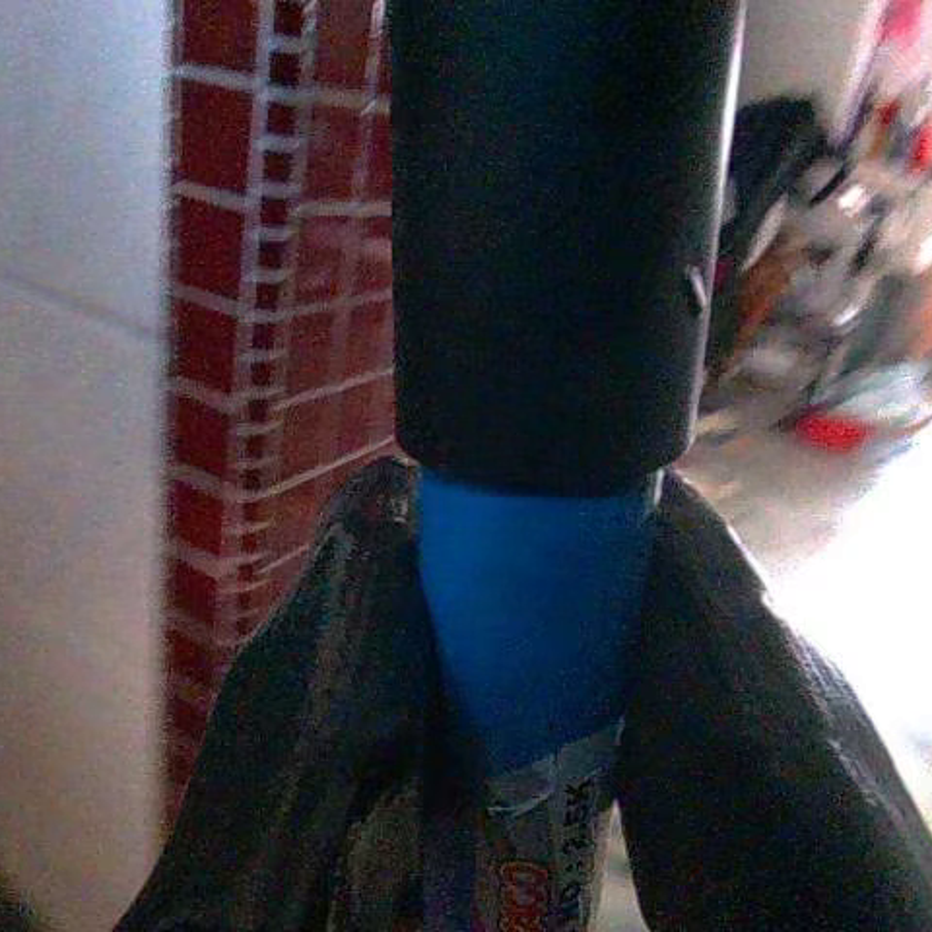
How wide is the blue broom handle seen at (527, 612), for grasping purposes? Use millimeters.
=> ~17 mm
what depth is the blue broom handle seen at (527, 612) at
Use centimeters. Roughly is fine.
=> ~6 cm
